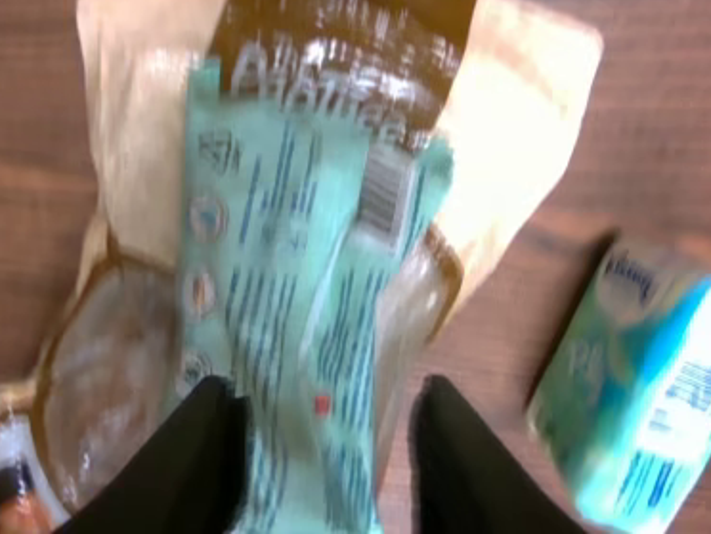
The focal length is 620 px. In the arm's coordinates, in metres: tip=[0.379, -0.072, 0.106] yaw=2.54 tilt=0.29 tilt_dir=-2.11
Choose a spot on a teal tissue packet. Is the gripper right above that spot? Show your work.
Teal tissue packet: pixel (675, 332)
Where the gripper would land: (311, 284)
Offset right in the image: about 0.092 m
Offset up in the image: about -0.011 m
Image right, in the arm's axes = (cos(yaw), sin(yaw)) = (cos(2.54), sin(2.54)) = (-0.824, 0.566)
Image up, in the arm's axes = (-sin(yaw), cos(yaw)) = (-0.566, -0.824)
Move = offset right * image right + offset up * image up = 0.092 * (-0.824, 0.566) + (-0.011) * (-0.566, -0.824) = (-0.070, 0.061) m
Target = tip + move = (0.379, -0.072) + (-0.070, 0.061) = (0.309, -0.011) m
Length of the move = sqrt((-0.070)^2 + 0.061^2) = 0.093 m
Lined up (within 0.02 m)? 0.093 >= 0.02, so no
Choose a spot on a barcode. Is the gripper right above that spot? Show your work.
Barcode: pixel (381, 209)
Where the gripper would land: (311, 284)
Offset right in the image: about 0.018 m
Offset up in the image: about 0.017 m
Image right, in the arm's axes = (cos(yaw), sin(yaw)) = (cos(2.54), sin(2.54)) = (-0.824, 0.566)
Image up, in the arm's axes = (-sin(yaw), cos(yaw)) = (-0.566, -0.824)
Move = offset right * image right + offset up * image up = 0.018 * (-0.824, 0.566) + 0.017 * (-0.566, -0.824) = (-0.024, -0.004) m
Target = tip + move = (0.379, -0.072) + (-0.024, -0.004) = (0.355, -0.076) m
Length of the move = sqrt((-0.024)^2 + (-0.004)^2) = 0.024 m
Lined up (within 0.02 m)? 0.024 >= 0.02, so no
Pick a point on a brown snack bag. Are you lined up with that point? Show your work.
Brown snack bag: pixel (408, 48)
Where the gripper would land: (311, 284)
Offset right in the image: about 0.026 m
Offset up in the image: about 0.060 m
Image right, in the arm's axes = (cos(yaw), sin(yaw)) = (cos(2.54), sin(2.54)) = (-0.824, 0.566)
Image up, in the arm's axes = (-sin(yaw), cos(yaw)) = (-0.566, -0.824)
Move = offset right * image right + offset up * image up = 0.026 * (-0.824, 0.566) + 0.060 * (-0.566, -0.824) = (-0.055, -0.035) m
Target = tip + move = (0.379, -0.072) + (-0.055, -0.035) = (0.324, -0.107) m
Length of the move = sqrt((-0.055)^2 + (-0.035)^2) = 0.065 m
Lined up (within 0.02 m)? 0.065 >= 0.02, so no
